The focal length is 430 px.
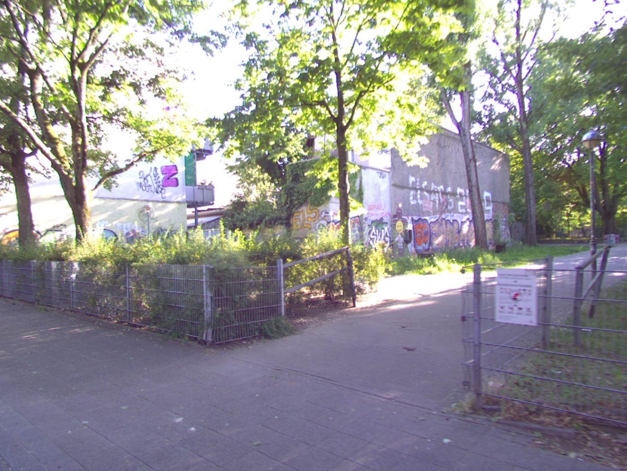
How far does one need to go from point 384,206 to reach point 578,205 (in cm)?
3120

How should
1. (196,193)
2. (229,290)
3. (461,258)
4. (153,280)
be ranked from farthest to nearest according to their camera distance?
1. (196,193)
2. (461,258)
3. (153,280)
4. (229,290)

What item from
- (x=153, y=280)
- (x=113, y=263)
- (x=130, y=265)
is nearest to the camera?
(x=153, y=280)

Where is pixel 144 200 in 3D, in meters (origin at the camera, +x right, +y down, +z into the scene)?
(-9.52, -1.90, 24.14)

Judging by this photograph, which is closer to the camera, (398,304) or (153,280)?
(153,280)

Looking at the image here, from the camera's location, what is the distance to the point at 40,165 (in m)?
16.6

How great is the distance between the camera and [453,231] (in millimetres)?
28113

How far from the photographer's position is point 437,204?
26545 millimetres

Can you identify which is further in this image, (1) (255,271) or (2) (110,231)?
(2) (110,231)

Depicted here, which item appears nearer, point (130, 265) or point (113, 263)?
point (130, 265)

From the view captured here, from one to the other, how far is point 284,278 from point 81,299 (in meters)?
5.95

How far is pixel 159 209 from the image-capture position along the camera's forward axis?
24.7 m

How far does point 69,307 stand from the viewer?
9.16 meters

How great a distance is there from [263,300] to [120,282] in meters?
2.91

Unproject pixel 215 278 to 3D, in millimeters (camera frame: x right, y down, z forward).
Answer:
(-1367, 584, 5970)

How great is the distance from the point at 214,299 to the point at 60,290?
17.8 feet

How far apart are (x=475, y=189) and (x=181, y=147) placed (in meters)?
18.3

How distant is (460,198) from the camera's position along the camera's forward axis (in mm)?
29160

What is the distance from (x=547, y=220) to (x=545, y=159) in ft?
37.6

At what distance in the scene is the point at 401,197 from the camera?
23293mm

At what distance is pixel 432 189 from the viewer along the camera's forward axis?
85.7 feet

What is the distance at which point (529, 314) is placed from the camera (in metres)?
7.70

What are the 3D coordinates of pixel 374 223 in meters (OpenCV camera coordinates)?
(3.04, -0.56, 21.45)
